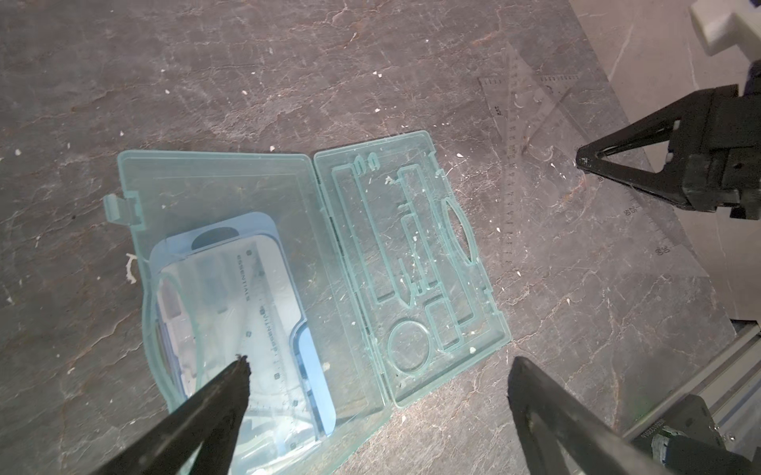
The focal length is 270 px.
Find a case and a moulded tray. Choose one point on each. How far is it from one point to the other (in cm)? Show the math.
Case: at (215, 184), depth ≈ 26.4 cm
Moulded tray: at (412, 247), depth ≈ 30.6 cm
Offset in the image plane ≈ 21.0 cm
Depth offset = 30.6 - 26.4 = 4.2 cm
Total distance = √(offset in the image plane² + depth offset²) = √(21.0² + 4.2²) = 21.4 cm
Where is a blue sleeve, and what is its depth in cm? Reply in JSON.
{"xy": [312, 370], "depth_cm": 23.2}
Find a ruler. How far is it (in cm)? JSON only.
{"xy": [531, 123], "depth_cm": 41.3}
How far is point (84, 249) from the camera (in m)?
0.224
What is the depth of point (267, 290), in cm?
23.5
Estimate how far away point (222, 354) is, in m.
0.217
